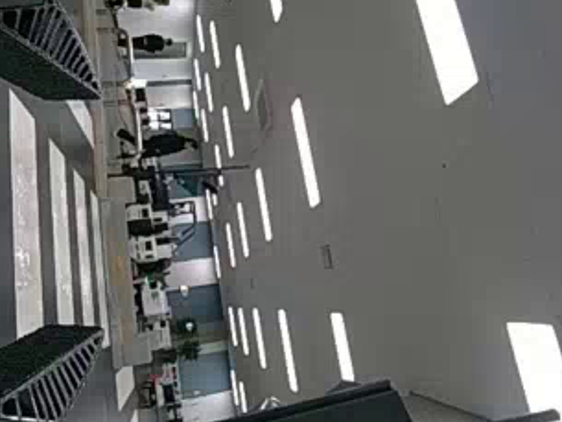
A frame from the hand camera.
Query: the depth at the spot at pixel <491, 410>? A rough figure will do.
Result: Roughly 228 centimeters
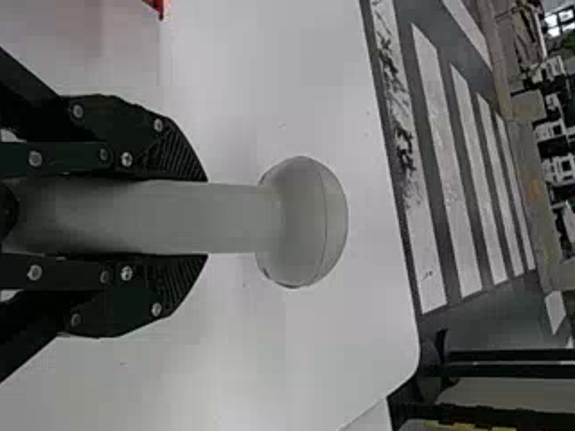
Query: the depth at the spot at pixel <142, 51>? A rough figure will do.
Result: Roughly 26 centimeters
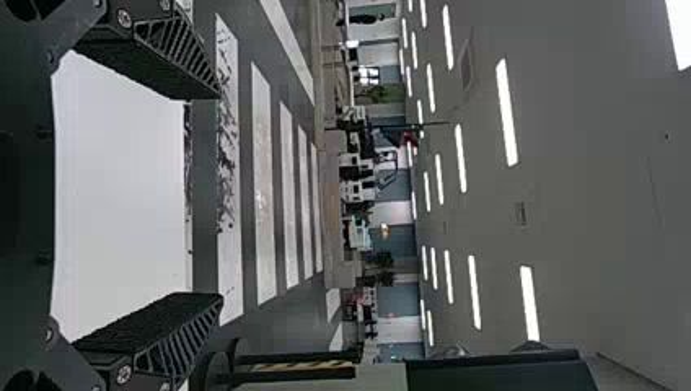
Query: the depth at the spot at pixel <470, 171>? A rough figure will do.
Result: Roughly 607 centimeters
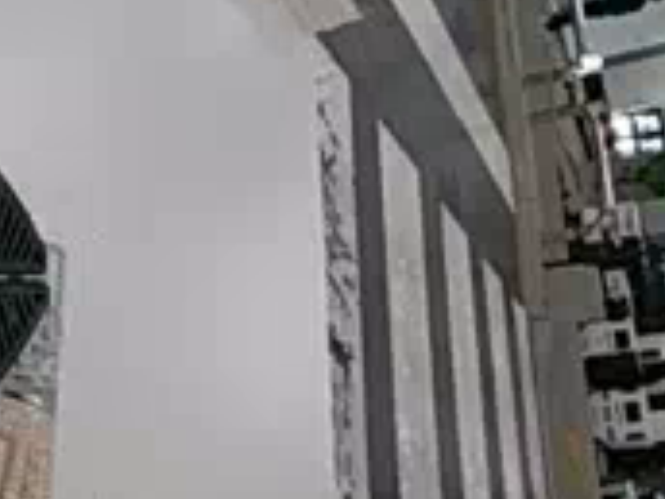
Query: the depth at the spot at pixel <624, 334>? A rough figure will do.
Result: Roughly 890 centimeters
